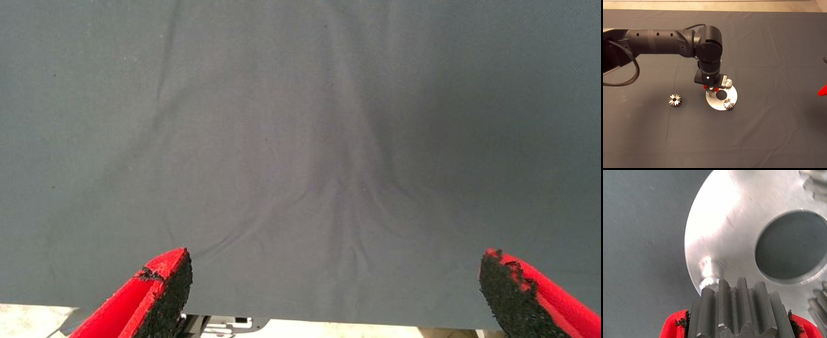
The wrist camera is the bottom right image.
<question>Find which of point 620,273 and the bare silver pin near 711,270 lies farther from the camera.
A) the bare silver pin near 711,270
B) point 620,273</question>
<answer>B</answer>
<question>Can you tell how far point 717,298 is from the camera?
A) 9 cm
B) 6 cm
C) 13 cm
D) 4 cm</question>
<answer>A</answer>
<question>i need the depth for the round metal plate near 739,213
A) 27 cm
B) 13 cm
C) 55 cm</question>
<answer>B</answer>
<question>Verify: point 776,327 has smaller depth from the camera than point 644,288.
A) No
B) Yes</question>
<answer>B</answer>
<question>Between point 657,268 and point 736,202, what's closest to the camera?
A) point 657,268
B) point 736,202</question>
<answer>B</answer>
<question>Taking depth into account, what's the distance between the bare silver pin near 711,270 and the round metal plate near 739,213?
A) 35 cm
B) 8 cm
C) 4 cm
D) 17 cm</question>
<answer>C</answer>
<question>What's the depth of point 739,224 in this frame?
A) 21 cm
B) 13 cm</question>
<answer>B</answer>
